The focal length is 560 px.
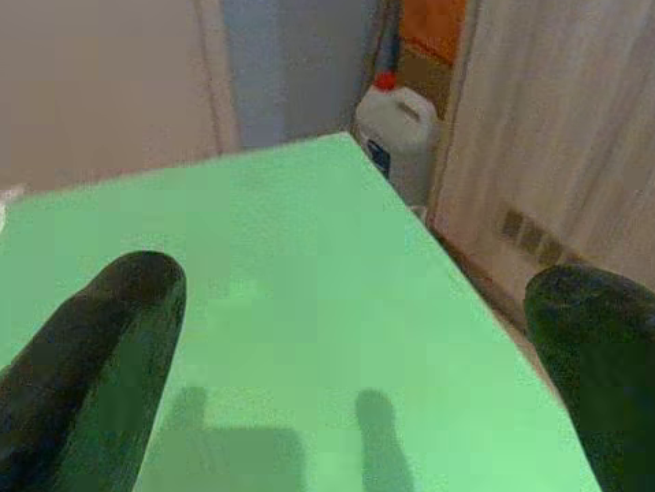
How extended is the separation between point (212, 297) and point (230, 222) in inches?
2.28

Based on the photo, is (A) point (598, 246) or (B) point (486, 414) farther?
(A) point (598, 246)

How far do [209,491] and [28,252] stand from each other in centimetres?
18.1

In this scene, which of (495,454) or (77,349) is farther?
(495,454)

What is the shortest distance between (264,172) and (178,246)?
0.081 metres

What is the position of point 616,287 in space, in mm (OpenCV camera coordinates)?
(44, 6, 86)

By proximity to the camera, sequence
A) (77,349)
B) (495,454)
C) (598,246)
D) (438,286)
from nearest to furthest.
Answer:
(77,349)
(495,454)
(438,286)
(598,246)

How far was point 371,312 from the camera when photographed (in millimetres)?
282

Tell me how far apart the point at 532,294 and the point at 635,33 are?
544 millimetres

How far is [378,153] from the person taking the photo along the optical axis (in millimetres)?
956

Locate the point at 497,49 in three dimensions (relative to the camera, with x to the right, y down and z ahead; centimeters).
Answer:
(20.7, -24.0, 67.4)

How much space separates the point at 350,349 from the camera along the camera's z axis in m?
0.266

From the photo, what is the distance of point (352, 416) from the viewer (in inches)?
9.51

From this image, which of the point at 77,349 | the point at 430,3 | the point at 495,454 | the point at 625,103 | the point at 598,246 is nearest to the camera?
the point at 77,349

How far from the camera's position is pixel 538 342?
0.330 feet

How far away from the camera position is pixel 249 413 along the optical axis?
9.56 inches

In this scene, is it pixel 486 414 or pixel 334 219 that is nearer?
pixel 486 414

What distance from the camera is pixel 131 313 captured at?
7.7 centimetres

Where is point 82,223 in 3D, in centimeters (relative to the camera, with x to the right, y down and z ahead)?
(-14.6, -1.3, 33.0)

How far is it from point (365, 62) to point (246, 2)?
255 millimetres

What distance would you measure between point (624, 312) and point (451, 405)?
0.178 metres

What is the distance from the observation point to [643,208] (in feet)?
1.999

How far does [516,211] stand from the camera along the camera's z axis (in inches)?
30.54
